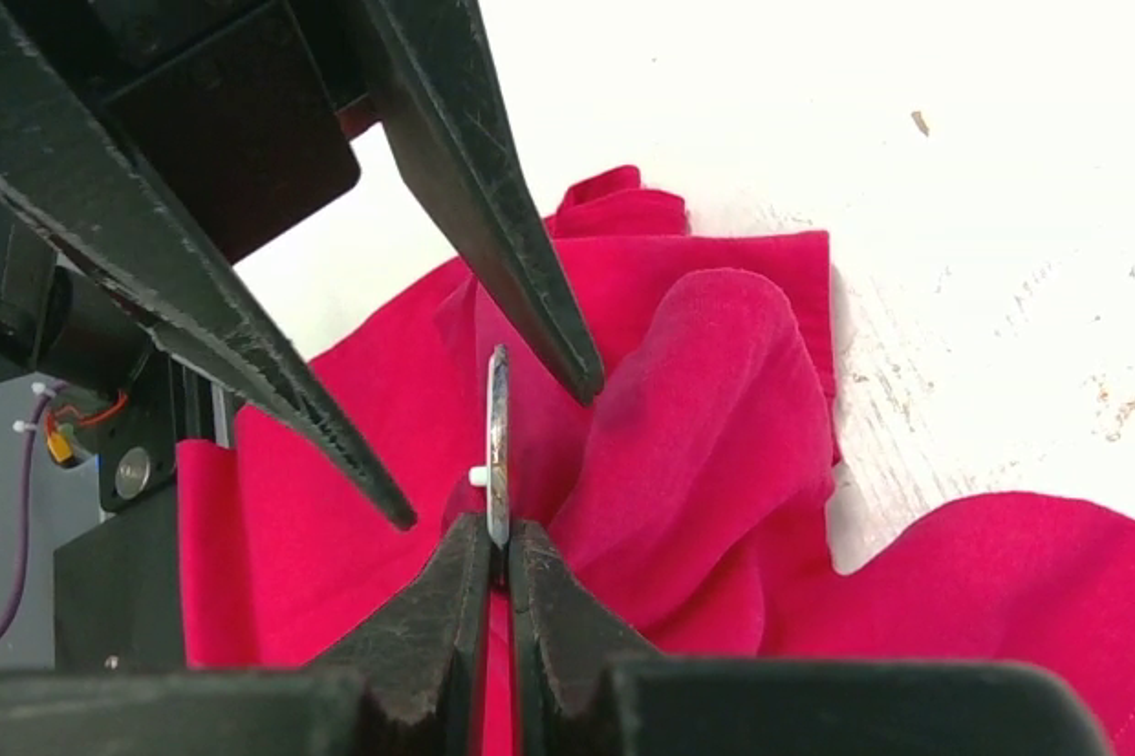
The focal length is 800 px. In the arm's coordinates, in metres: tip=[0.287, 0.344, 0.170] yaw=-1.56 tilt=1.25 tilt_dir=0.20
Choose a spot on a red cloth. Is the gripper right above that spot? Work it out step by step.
Red cloth: pixel (672, 480)
Spot straight below the gripper: (725, 617)
Gap right in the picture ≈ 0.018 m (measured in the arm's xy plane; from this camera angle, the point appears left of the landing spot)
Gap up in the picture ≈ 0.021 m
Picture right, in the arm's axes = (cos(yaw), sin(yaw)) = (cos(-1.56), sin(-1.56)) = (0.011, -1.000)
Picture up, in the arm's axes = (-sin(yaw), cos(yaw)) = (1.000, 0.011)
Move = gap right × picture right + gap up × picture up = 0.018 × (0.011, -1.000) + 0.021 × (1.000, 0.011) = (0.021, -0.018) m
Target = tip + move = (0.287, 0.344) + (0.021, -0.018) = (0.308, 0.326) m
Distance to move = √(0.021² + (-0.018)²) = 0.028 m
Lined up (within 0.02 m)? 0.028 ≥ 0.02, so no
